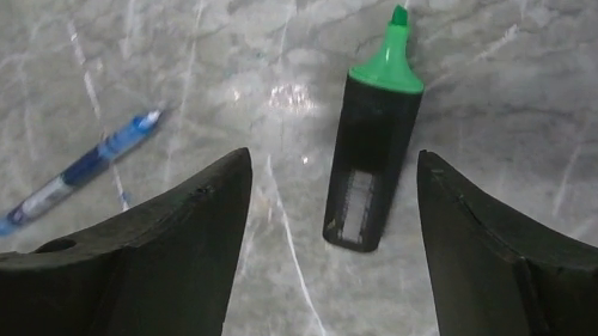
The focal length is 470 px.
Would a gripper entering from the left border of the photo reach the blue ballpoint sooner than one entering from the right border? yes
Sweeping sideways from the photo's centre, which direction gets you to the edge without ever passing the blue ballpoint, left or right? right
